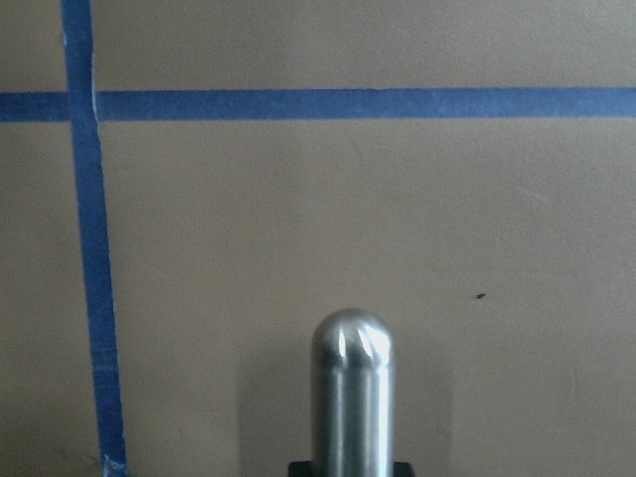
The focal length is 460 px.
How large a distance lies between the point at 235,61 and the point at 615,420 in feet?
0.621

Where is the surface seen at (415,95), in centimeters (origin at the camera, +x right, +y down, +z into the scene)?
(3.3, -4.9, 15.5)

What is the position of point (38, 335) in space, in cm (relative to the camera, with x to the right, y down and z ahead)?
(-10.1, 3.4, 16.7)

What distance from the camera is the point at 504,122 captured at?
0.515 feet

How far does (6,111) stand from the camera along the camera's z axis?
0.509ft

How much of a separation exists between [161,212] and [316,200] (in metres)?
0.054

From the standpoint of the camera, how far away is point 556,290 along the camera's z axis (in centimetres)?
16.5

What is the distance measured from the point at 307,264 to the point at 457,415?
80 millimetres

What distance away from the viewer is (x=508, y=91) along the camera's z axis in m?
0.155

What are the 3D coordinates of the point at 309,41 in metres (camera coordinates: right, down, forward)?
(-0.003, -0.066, 0.152)

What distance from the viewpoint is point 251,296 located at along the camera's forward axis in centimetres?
16.5

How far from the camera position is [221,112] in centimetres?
15.6

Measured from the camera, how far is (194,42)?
0.499 ft

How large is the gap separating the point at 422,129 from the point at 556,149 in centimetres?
4.6

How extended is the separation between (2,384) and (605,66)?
24.1 cm

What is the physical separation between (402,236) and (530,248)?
0.045 m

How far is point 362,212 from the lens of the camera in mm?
161

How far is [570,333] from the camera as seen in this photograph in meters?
0.168
